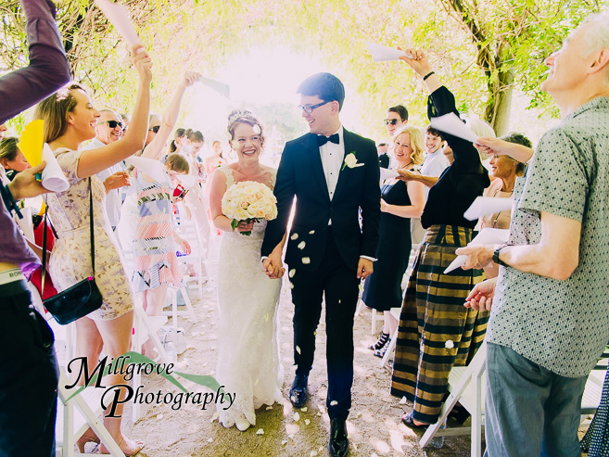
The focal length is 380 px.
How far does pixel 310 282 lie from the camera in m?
2.67

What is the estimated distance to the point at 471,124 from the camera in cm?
259

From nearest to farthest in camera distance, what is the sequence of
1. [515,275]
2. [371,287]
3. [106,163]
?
[515,275] < [106,163] < [371,287]

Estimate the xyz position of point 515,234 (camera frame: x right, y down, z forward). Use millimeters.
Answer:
(812, 25, 1466)

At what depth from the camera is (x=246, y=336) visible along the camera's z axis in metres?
2.84

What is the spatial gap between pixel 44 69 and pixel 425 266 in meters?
2.34

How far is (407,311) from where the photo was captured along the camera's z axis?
9.33 feet

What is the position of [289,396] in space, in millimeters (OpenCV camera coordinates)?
(-124, 1400, 3151)

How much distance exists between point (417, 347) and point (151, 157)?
264 centimetres

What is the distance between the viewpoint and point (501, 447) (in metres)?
1.45

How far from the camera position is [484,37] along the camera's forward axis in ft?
15.9

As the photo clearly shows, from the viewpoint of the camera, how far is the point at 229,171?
301cm

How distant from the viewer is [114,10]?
58.4 inches

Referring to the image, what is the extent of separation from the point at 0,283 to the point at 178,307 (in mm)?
4264

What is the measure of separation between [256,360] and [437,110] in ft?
7.02

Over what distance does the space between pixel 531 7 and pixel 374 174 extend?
128 inches

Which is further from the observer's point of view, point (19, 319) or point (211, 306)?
point (211, 306)

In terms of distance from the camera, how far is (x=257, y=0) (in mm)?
5903

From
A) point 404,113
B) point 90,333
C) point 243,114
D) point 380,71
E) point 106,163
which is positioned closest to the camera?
point 106,163

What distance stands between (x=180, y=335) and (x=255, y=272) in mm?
1712

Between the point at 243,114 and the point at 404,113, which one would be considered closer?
the point at 243,114

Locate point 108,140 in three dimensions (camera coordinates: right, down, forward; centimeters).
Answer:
(-176, -79, 337)

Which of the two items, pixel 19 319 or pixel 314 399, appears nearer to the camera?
pixel 19 319
